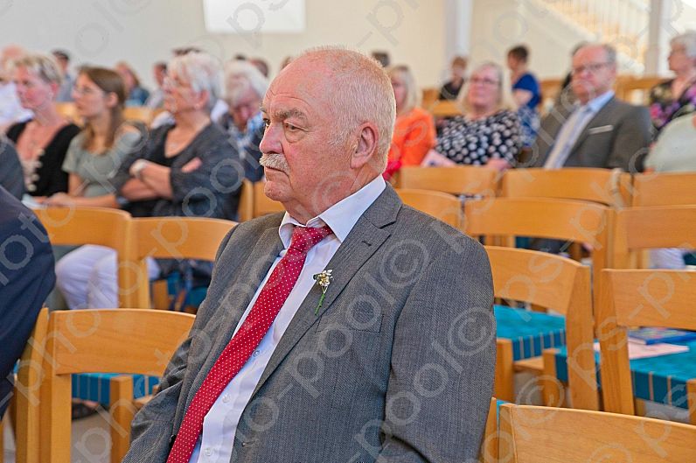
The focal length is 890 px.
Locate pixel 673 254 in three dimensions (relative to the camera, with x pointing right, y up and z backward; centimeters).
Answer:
(108, -8, -295)

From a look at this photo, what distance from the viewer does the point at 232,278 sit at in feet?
5.46

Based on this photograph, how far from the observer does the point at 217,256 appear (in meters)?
1.73

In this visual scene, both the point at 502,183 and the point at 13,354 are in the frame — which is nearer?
the point at 13,354

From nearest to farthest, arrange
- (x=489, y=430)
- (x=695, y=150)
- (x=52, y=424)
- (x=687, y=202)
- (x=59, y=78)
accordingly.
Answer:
(x=489, y=430) → (x=52, y=424) → (x=687, y=202) → (x=695, y=150) → (x=59, y=78)

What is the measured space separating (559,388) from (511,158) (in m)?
2.32

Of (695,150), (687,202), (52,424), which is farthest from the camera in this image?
(695,150)

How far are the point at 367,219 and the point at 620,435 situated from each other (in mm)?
582

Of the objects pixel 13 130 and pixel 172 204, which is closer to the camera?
pixel 172 204

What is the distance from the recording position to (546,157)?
4.41 m

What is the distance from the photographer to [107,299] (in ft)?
10.1

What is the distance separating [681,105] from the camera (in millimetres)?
4496

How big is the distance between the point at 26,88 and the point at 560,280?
116 inches

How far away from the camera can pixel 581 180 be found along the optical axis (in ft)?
10.6

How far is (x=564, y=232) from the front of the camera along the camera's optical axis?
254 centimetres

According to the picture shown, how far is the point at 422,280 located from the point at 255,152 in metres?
2.79

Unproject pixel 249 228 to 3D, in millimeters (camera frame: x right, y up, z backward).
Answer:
(-190, 5, -1720)

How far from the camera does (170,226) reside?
251cm

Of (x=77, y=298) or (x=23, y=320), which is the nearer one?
(x=23, y=320)

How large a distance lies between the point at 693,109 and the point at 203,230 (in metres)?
2.85

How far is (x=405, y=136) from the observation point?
4547mm

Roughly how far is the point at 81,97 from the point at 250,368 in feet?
9.04

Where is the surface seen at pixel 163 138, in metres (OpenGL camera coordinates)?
(-0.75, 0.38, -3.62)
